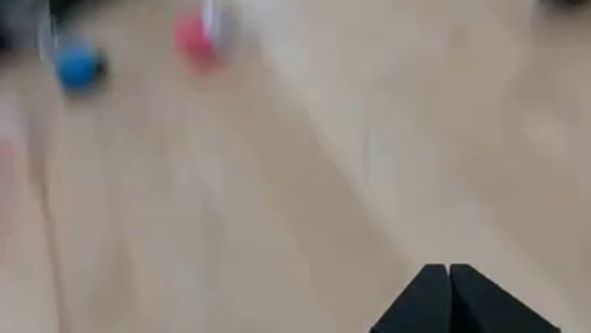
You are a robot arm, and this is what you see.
(1) Give me the range from the camera to pixel x=569, y=237.
Solution: 24.0 cm
(2) What's the as-the-crow-flies distance from pixel x=17, y=281 to pixel x=341, y=240?
Solution: 23.0 cm
(3) How far does pixel x=569, y=237 sit from pixel x=215, y=193?
Solution: 21.6 cm
(4) Out of pixel x=17, y=281 and pixel x=341, y=240, which is closer in?
Solution: pixel x=341, y=240
(5) Pixel x=289, y=60 — depth?
Solution: 41.0 cm
(6) distance camera pixel x=384, y=54
Solution: 37.0 cm
(7) Work out how far pixel x=115, y=205 is from the camera's viewpoint.
Solution: 39.6 cm
(8) Tell me how far it is between pixel x=384, y=54 and pixel x=115, y=205.
Solution: 20.8 cm
